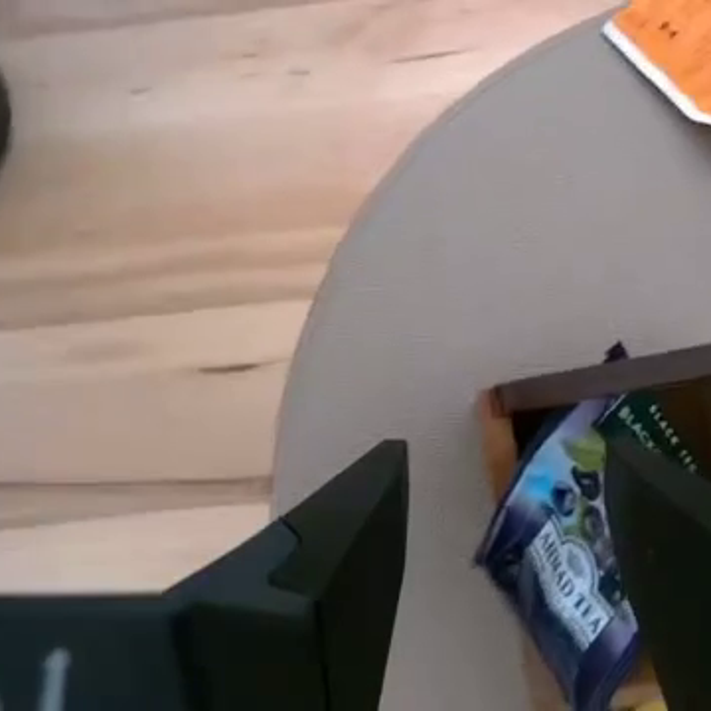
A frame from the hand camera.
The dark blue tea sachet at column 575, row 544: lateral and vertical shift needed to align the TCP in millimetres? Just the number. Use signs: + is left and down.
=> [-19, 36]
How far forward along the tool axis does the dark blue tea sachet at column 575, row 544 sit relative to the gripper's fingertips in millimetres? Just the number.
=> 30
